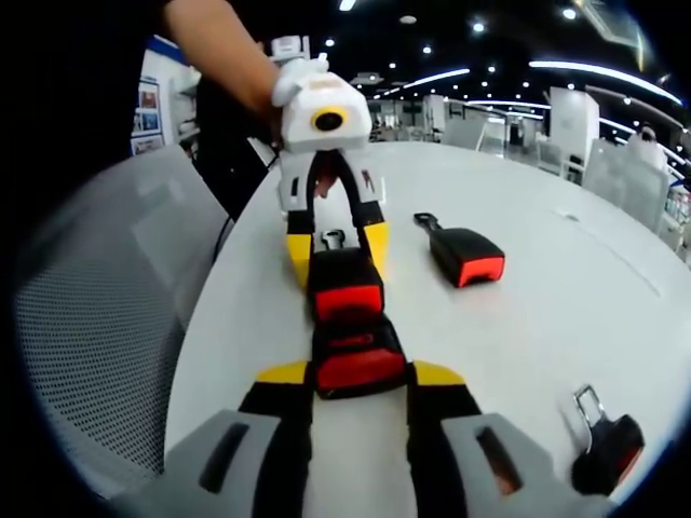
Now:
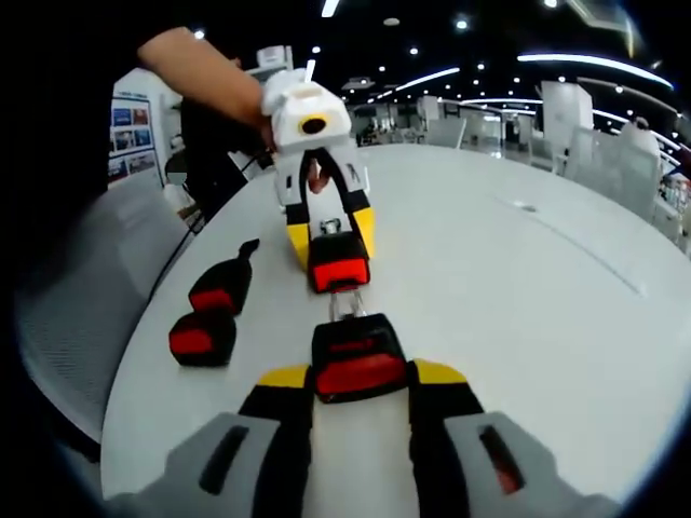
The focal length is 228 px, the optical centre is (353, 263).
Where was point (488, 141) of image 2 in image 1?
[491, 143]
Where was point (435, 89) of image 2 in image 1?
[443, 88]
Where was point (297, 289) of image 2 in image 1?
[434, 285]
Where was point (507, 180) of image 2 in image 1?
[540, 187]
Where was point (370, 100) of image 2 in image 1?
[377, 97]
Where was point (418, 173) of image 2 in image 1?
[461, 173]
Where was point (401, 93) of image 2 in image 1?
[408, 90]
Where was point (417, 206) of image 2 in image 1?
[486, 207]
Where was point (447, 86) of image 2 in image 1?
[455, 87]
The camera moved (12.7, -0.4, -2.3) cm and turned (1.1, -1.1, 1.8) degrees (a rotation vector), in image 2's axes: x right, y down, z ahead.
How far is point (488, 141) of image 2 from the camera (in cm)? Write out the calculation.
In image 1: (491, 143)
Lens distortion: too large to triangulate
Estimated depth ≈ 436.1 cm
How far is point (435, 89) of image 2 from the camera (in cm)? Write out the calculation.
In image 1: (443, 88)
Lens distortion: too large to triangulate
Estimated depth ≈ 443.3 cm
